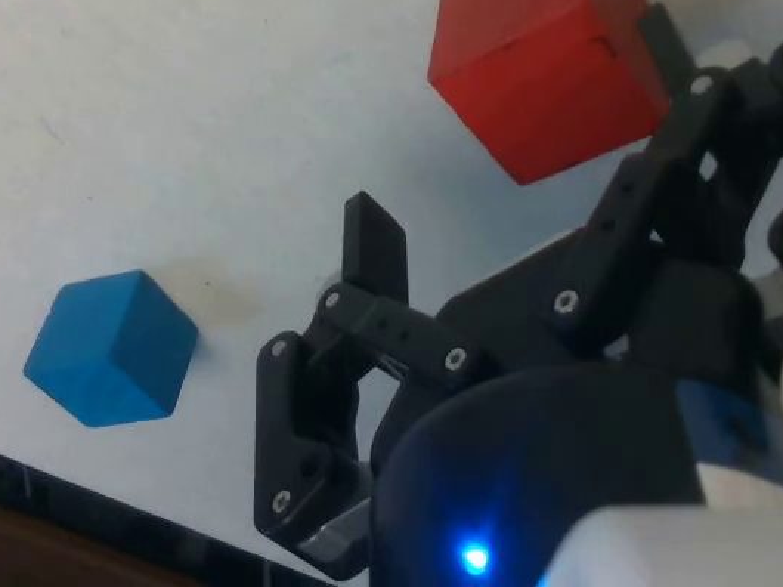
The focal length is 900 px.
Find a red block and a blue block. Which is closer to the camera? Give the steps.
Red block: at (548, 40), depth ≈ 23.0 cm
Blue block: at (110, 348), depth ≈ 38.3 cm
Depths: 23.0 < 38.3
Closer: red block
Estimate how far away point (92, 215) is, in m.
0.39
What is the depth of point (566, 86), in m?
0.24
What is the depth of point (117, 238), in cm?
39.8
